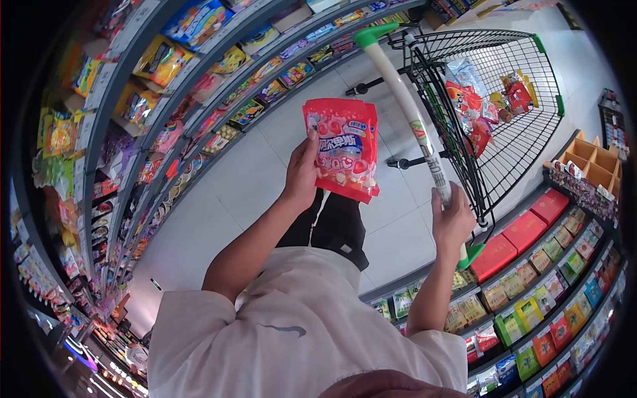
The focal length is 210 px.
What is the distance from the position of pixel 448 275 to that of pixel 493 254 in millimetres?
1162

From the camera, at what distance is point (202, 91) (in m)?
0.524

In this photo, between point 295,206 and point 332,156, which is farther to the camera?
point 295,206

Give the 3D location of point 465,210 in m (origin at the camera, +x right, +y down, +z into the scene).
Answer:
(0.251, 0.007, 0.292)

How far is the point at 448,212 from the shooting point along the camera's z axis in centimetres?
31.9

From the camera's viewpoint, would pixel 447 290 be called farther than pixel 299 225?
No

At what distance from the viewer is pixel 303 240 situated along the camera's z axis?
566 mm

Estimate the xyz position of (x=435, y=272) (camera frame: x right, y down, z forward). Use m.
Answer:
(0.225, 0.132, 0.345)

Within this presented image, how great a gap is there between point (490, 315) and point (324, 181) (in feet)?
4.262

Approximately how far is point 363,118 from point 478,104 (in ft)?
2.283

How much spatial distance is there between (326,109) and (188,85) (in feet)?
1.310

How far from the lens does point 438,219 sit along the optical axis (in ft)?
1.082

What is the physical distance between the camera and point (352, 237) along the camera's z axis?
584 millimetres

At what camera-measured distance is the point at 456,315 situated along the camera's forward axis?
38.30 inches

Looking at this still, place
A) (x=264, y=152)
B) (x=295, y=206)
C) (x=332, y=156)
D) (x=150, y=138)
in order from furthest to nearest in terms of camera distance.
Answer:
1. (x=264, y=152)
2. (x=150, y=138)
3. (x=295, y=206)
4. (x=332, y=156)

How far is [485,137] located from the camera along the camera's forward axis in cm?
56.4

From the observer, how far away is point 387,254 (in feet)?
4.643

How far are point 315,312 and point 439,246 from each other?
0.250m

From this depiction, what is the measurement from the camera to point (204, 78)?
1.512 feet

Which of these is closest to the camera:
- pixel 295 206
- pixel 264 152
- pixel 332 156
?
pixel 332 156

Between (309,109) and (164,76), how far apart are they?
1.293 ft

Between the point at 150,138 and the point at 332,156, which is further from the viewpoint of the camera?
the point at 150,138

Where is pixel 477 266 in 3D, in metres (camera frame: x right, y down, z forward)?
(1.079, 0.423, 1.070)
